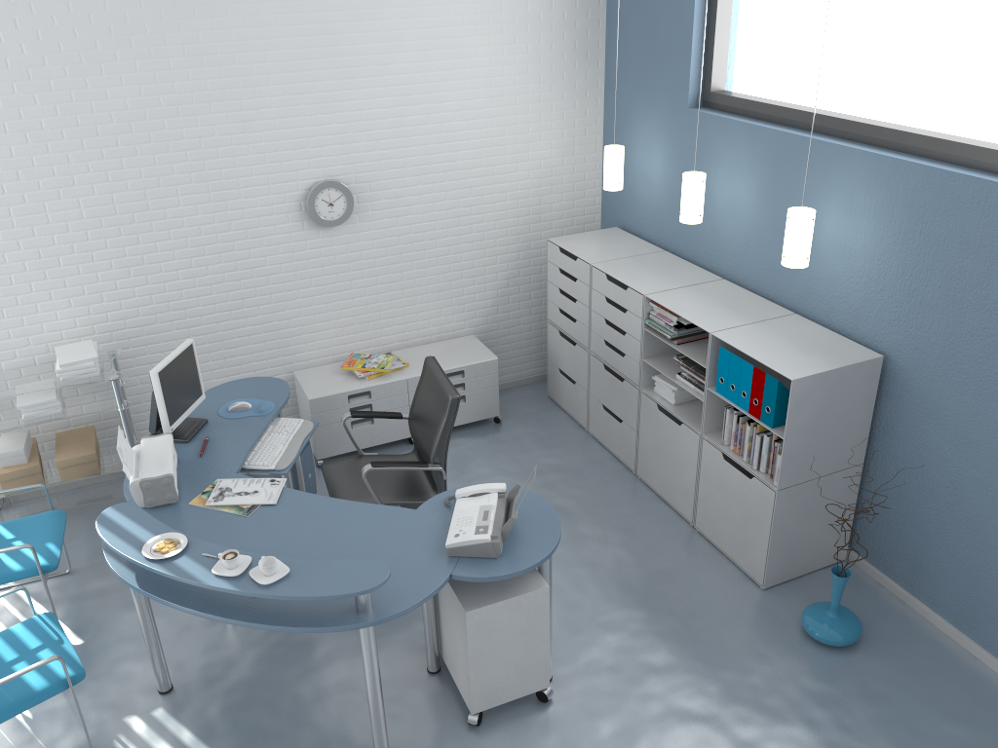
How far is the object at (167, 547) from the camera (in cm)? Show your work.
Edge pixels: (141, 550), (188, 541)
Real size ≈ 17.5 cm
Size in pixels = √((188 - 141)² + (550 - 541)²) = 48 px
Focal length ≈ 860 px
Depth = focal length · real size / size in pixels = 860 · 17.5 / 48 = 313.5 cm
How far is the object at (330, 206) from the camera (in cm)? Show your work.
Edge pixels: (306, 203), (353, 203)
Real size ≈ 28.2 cm
Size in pixels = 353 - 306 = 47 px
Depth = focal length · real size / size in pixels = 860 · 28.2 / 47 = 516.0 cm
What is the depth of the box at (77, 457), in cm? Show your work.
Edge pixels: (72, 429), (81, 478)
Real size ≈ 27.9 cm
Size in pixels = √((81 - 72)² + (478 - 429)²) = 50 px
Depth = focal length · real size / size in pixels = 860 · 27.9 / 50 = 479.9 cm
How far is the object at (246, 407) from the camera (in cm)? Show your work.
Edge pixels: (218, 409), (275, 406)
Real size ≈ 29.0 cm
Size in pixels = √((275 - 218)² + (409 - 406)²) = 57 px
Depth = focal length · real size / size in pixels = 860 · 29.0 / 57 = 437.5 cm
